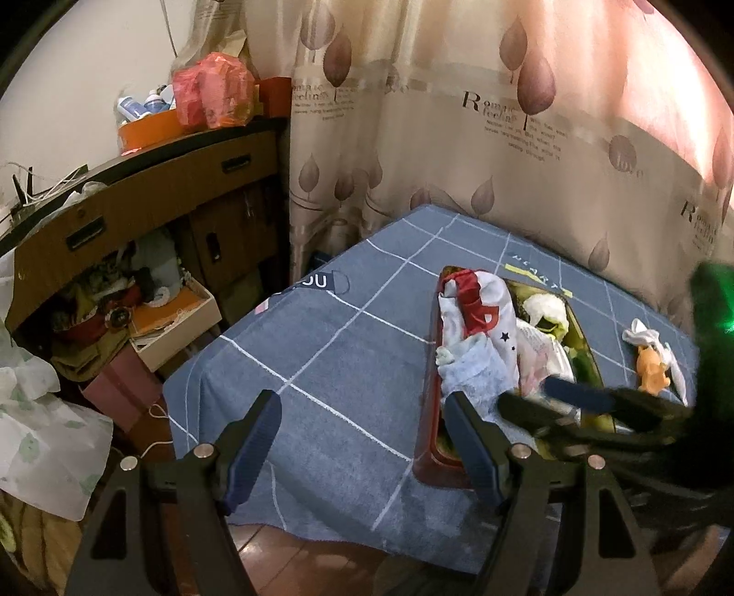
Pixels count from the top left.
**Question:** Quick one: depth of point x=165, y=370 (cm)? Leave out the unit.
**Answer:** 69.3

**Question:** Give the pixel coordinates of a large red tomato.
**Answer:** Not found

